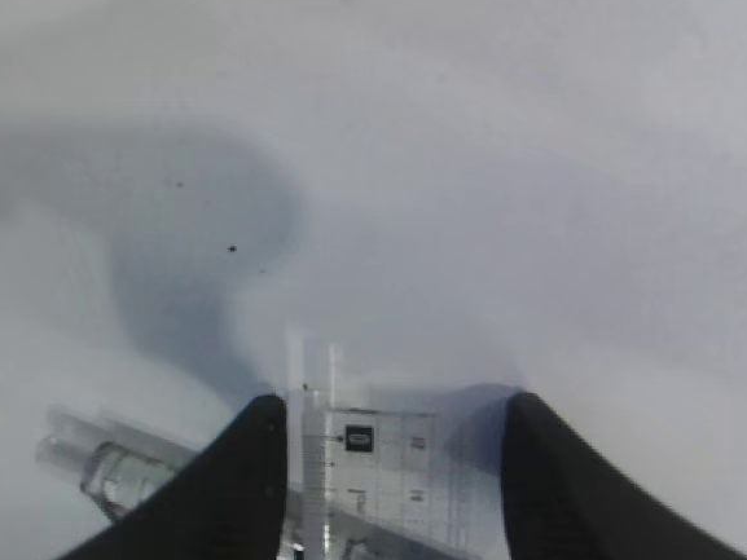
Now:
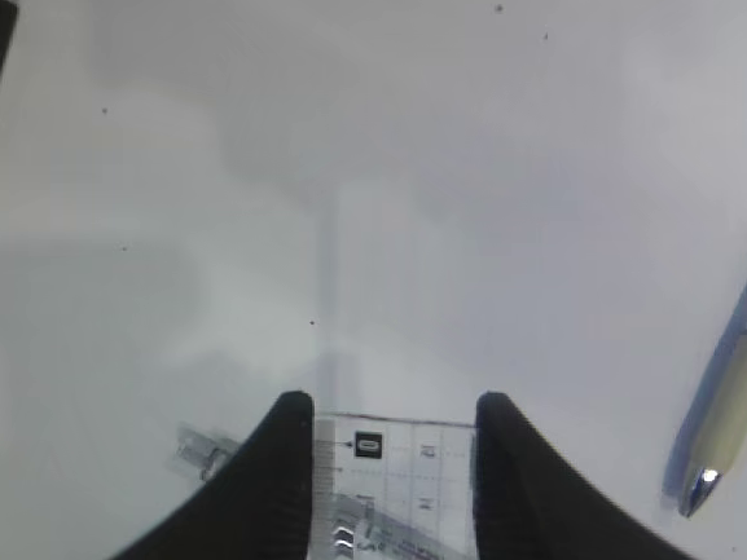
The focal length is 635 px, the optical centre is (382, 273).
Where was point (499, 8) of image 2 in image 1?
out of view
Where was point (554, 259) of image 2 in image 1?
[637, 106]
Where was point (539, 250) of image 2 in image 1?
[609, 92]
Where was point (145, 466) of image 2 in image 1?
[15, 468]
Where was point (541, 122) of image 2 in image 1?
out of view
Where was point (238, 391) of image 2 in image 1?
[133, 355]
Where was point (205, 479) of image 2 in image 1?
[95, 490]
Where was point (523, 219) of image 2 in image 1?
[581, 36]
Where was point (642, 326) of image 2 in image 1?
out of view
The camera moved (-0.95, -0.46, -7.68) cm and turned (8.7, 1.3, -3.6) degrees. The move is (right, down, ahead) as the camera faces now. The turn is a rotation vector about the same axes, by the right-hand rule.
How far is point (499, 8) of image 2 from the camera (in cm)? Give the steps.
Same point in image 1: out of view, so can't triangulate
Depth ≈ 18.5 cm
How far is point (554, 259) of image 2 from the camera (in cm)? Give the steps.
Same point in image 1: (637, 106)
Lens distortion: small
Without the rotation = (637, 106) rotated by (-8.7, -1.3, 3.6) degrees = (621, 222)
Parallax in x = 621 − 554 = 67 px
Pixels from centre = 621 − 382 = 239 px
Depth = (focal length × move right − pixels from centre × move ahead) / parallax = (635 × (-0.95) − 239 × (-7.68)) / 67 = (-603.25 − (-1835.52)) / 67 = 1232.27 / 67 = 18.4 cm
